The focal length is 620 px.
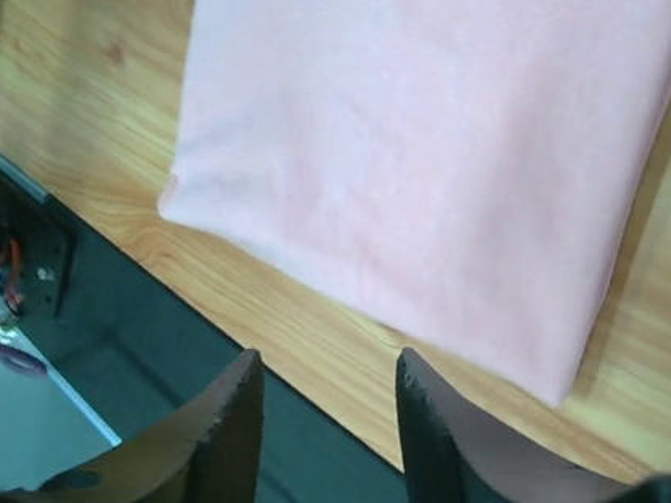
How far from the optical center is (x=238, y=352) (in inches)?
13.63

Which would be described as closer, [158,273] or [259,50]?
[259,50]

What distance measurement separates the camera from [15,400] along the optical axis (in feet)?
1.69

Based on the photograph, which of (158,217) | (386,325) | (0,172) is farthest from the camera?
(0,172)

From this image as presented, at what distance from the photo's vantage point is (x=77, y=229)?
43.8 cm

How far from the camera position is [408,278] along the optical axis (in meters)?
0.26

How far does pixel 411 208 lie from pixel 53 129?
12.51 inches

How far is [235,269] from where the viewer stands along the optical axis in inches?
13.54

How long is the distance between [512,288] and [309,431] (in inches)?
5.53

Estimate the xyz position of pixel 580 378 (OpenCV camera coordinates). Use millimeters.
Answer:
(92, 48, 232)

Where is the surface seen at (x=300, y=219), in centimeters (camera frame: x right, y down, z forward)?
(-1.6, -1.4, 28.4)

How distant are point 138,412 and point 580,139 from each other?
319mm

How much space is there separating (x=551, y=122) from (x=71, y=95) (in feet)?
1.13

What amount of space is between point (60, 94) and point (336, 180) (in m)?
0.27

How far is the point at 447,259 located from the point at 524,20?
0.09 meters

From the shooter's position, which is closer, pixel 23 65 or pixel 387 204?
pixel 387 204

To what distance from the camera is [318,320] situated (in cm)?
30.9

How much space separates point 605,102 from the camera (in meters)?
0.20

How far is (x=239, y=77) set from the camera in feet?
1.01

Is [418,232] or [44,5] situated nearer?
[418,232]

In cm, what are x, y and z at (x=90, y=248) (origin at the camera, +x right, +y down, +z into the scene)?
(-17.0, -0.2, 43.0)

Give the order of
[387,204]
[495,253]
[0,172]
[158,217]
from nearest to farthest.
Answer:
1. [495,253]
2. [387,204]
3. [158,217]
4. [0,172]

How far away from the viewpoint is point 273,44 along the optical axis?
0.958 ft
